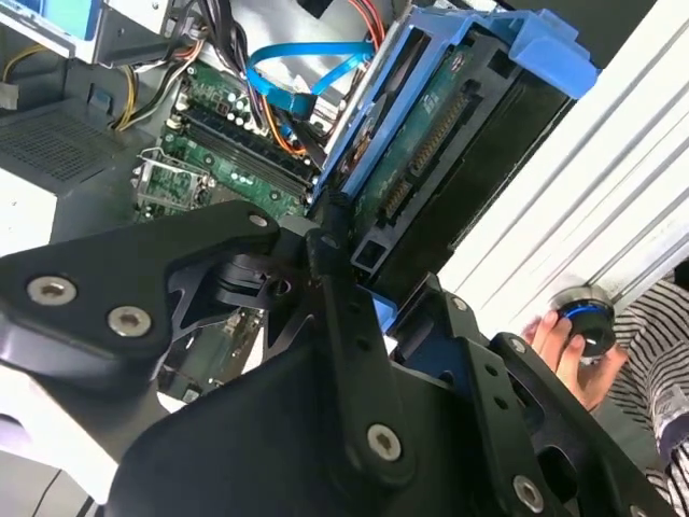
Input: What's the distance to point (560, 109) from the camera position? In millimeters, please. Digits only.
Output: 112
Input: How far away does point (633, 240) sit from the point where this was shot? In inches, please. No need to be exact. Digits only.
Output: 18
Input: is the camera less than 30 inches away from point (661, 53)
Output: Yes
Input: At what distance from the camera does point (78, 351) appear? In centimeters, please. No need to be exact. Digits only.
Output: 6
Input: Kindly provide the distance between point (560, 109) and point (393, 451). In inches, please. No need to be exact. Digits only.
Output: 4
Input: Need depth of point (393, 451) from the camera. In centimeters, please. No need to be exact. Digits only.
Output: 6
